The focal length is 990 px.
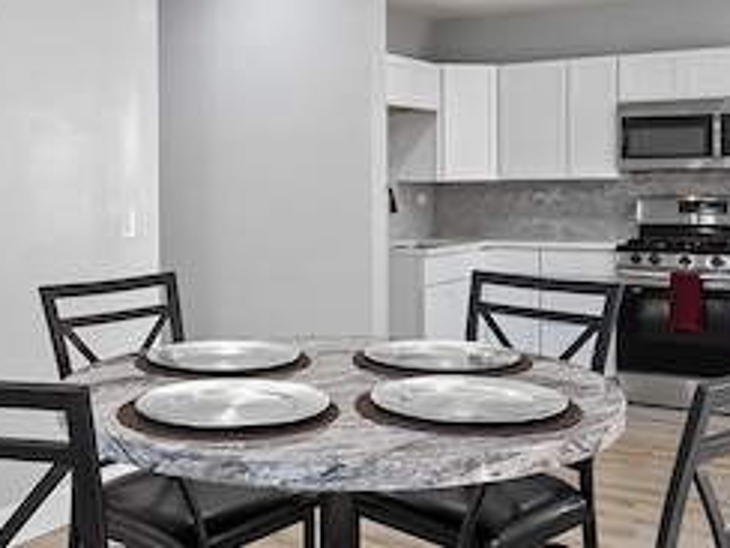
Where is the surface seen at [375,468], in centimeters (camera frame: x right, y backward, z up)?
(1, -149, -28)

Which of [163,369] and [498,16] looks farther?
[498,16]

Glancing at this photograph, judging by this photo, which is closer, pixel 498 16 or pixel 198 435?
pixel 198 435

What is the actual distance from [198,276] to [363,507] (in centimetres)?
256

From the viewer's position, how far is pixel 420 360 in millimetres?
2226

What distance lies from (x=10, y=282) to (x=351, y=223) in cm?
155

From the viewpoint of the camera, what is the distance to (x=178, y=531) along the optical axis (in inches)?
82.4

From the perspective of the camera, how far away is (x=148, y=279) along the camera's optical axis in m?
2.77

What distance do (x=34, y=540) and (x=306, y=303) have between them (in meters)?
1.56

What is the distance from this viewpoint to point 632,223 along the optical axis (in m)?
6.48

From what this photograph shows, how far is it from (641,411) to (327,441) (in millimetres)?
4500

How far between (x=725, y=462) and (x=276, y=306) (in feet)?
6.67

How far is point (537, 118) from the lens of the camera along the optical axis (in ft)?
20.8

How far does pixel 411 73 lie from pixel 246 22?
142 cm

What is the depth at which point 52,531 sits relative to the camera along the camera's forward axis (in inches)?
142

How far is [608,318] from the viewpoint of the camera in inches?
102

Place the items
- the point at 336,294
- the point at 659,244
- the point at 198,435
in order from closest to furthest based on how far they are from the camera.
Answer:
the point at 198,435
the point at 336,294
the point at 659,244

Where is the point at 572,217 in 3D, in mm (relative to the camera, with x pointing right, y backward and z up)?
(1325, -6647, 389)

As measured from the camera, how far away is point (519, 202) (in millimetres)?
6791

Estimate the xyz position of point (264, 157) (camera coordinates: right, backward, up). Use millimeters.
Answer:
(-469, -4508, 542)

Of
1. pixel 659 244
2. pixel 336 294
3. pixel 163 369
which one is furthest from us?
pixel 659 244

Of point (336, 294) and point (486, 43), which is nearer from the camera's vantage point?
point (336, 294)

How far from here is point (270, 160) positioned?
450 cm
